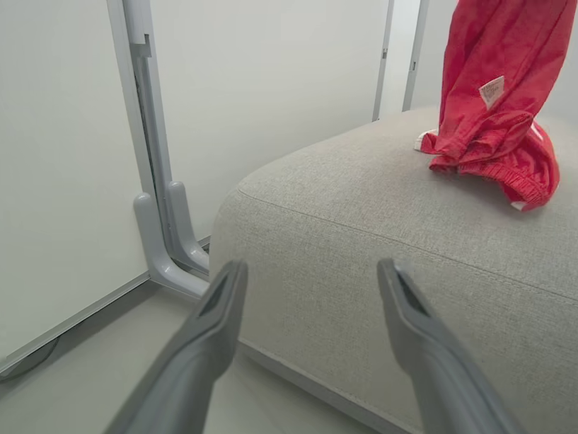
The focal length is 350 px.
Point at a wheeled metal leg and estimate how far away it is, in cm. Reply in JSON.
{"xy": [168, 273], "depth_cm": 70.5}
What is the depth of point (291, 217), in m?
0.397
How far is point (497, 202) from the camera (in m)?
0.372
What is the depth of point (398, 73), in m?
1.391
